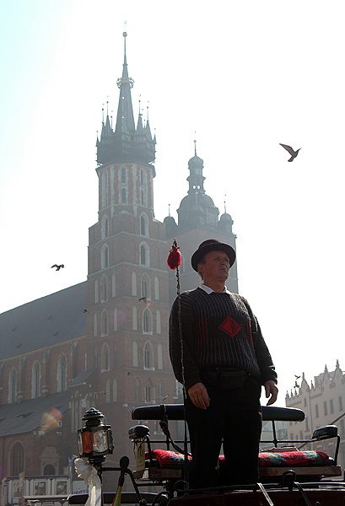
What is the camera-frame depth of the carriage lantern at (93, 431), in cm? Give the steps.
Edge pixels: (93, 407), (93, 460)
Actual span across the line of sight ≈ 30.3 cm
Apparent span = 460 − 407 = 53 px
Focal length ≈ 630 px
Distance from the camera = focal length × actual span ÷ apparent span = 630 × 30.3 ÷ 53 = 360.2 cm
